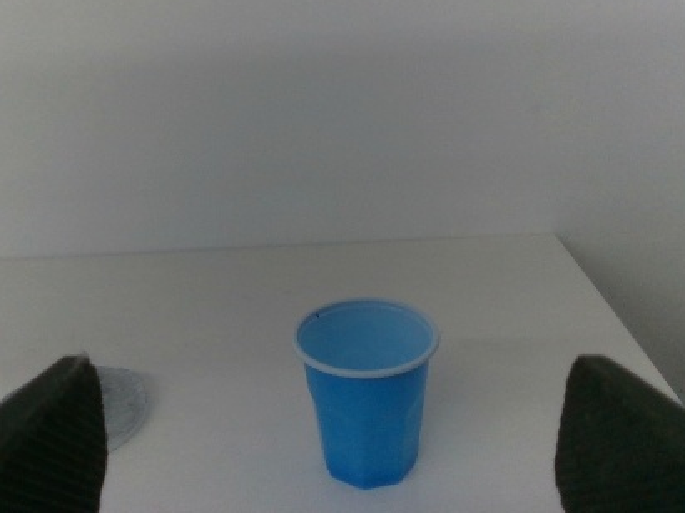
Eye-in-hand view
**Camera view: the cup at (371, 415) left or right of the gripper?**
Right.

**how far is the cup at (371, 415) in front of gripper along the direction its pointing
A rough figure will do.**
About 20 centimetres.

